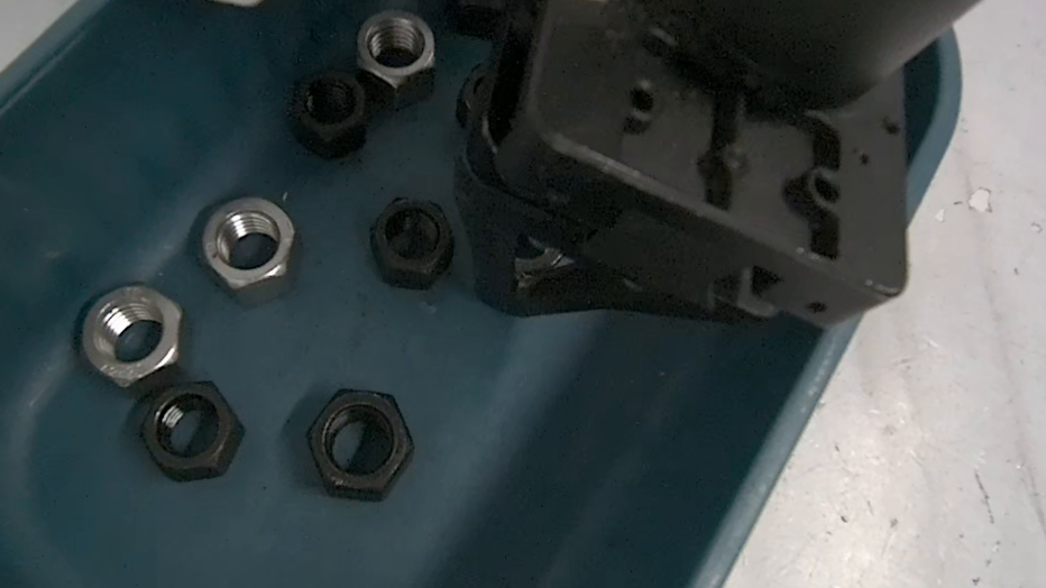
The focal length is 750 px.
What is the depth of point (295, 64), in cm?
21.1
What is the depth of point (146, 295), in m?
0.188
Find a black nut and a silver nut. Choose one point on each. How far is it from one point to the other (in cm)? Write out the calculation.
Black nut: pixel (359, 475), depth ≈ 17.9 cm
Silver nut: pixel (135, 306), depth ≈ 18.7 cm
Gap in the image plane ≈ 6.8 cm
Depth gap = 18.7 − 17.9 = 0.8 cm
Straight-line distance = √(gap in the image plane² + depth gap²) = √(6.8² + 0.8²) = 6.8 cm
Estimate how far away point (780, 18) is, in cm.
10.7
